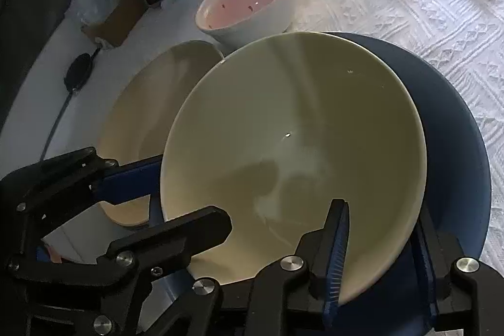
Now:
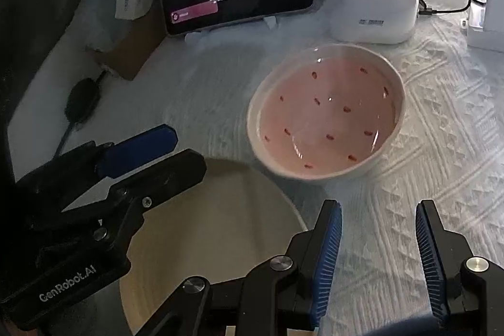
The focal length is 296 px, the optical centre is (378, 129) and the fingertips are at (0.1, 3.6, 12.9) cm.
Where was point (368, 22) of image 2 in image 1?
out of view
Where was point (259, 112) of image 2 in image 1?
[206, 12]
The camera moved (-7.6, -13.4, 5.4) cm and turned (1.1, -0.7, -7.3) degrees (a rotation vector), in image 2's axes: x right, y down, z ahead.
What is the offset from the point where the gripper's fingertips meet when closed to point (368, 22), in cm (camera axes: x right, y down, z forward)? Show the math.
In image 1: out of view, so can't triangulate
Depth by eye ≈ 32.2 cm
Right of the camera ≈ -1.1 cm
Down from the camera ≈ -12.2 cm
From the fingertips = (right, down, depth) − fingertips = (-1.1, -12.2, 32.2) − (0.1, 3.6, 12.9) = (-1.2, -15.8, 19.3) cm
Between the fingers? no
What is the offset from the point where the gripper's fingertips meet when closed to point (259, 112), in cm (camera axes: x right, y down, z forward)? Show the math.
In image 1: (206, 12)
Lens distortion: too large to triangulate
Depth by eye ≈ 22.0 cm
Right of the camera ≈ -9.3 cm
Down from the camera ≈ -1.4 cm
From the fingertips = (right, down, depth) − fingertips = (-9.3, -1.4, 22.0) − (0.1, 3.6, 12.9) = (-9.4, -5.0, 9.1) cm
Between the fingers? no
